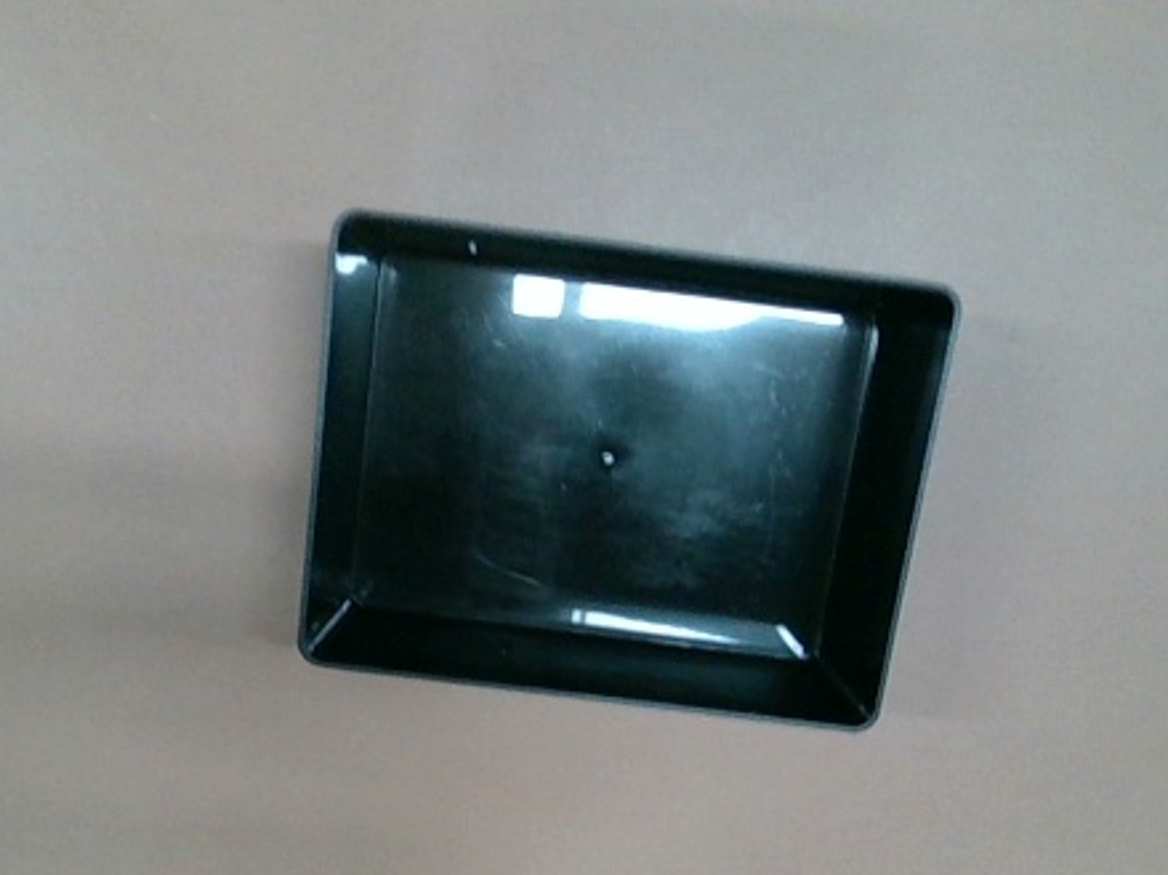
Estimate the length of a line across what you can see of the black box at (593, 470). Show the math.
True span ≈ 33.3 cm
Opposite edges: (317, 435), (916, 512)
Span in the image = √((916 - 317)² + (512 - 435)²) = 604 px
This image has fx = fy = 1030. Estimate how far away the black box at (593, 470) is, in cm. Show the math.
Distance from the camera = focal length · true span / span in the image = 1030 · 33.3 / 604 = 56.8 cm
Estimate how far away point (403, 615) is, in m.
0.65
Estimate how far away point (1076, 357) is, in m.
0.61
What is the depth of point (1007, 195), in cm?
59.6
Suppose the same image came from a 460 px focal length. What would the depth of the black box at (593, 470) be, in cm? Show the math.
Distance from the camera = focal length · true span / span in the image = 460 · 33.3 / 604 = 25.4 cm
